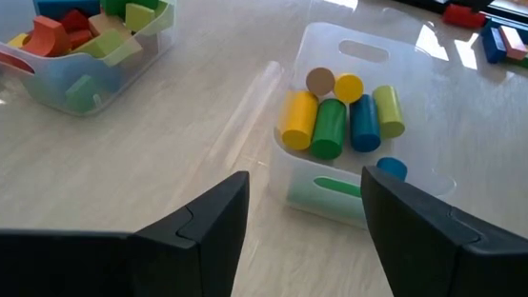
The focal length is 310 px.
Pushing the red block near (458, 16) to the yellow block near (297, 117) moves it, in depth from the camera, closer
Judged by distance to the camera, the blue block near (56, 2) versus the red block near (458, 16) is closer.
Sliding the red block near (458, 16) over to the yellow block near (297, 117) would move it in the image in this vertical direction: down.
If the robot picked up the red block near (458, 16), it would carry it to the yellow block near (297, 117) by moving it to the left in the frame.
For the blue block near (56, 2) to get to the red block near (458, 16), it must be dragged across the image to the right.
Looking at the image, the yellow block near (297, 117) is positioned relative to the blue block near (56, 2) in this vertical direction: down.
